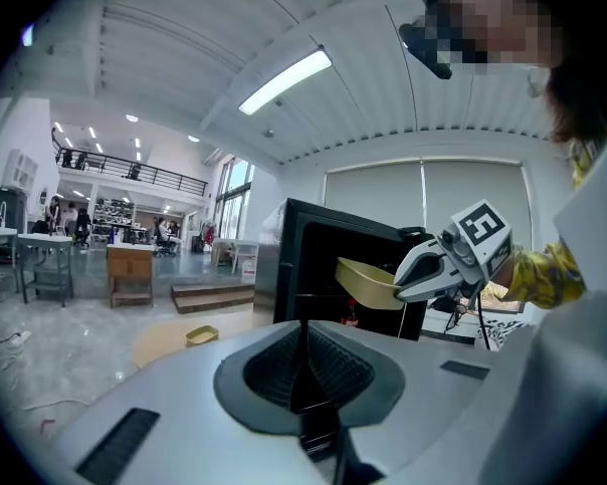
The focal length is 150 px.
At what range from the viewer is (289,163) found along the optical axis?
10.686ft

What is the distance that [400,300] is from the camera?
203 millimetres

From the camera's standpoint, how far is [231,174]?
4.82 meters

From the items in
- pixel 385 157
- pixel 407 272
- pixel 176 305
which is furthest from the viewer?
pixel 385 157

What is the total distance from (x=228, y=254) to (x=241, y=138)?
8.449 feet

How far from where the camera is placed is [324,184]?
2745 millimetres

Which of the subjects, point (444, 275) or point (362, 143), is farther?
point (362, 143)

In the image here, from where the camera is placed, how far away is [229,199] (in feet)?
15.61

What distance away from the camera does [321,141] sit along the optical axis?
7.956 ft

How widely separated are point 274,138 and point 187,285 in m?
2.96

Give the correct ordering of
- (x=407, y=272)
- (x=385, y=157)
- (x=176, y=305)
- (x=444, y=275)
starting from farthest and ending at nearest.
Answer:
(x=385, y=157), (x=176, y=305), (x=407, y=272), (x=444, y=275)

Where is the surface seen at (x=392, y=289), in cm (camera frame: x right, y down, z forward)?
(14.0, 7.3, 21.2)

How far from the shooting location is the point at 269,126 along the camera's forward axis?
6.977 ft

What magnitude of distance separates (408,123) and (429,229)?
1.55 meters

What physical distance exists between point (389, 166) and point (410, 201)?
0.69m

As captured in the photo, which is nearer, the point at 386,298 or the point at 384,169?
the point at 386,298

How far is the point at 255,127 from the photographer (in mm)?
2151

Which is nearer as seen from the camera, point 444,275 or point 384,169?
point 444,275

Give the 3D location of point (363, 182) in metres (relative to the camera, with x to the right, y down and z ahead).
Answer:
(1.004, -1.026, 2.382)

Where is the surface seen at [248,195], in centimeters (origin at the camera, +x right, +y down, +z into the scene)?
(-158.7, -138.2, 419.3)

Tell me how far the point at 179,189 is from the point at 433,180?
6.75 m

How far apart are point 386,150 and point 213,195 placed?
561.8 cm

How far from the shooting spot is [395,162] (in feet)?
6.65
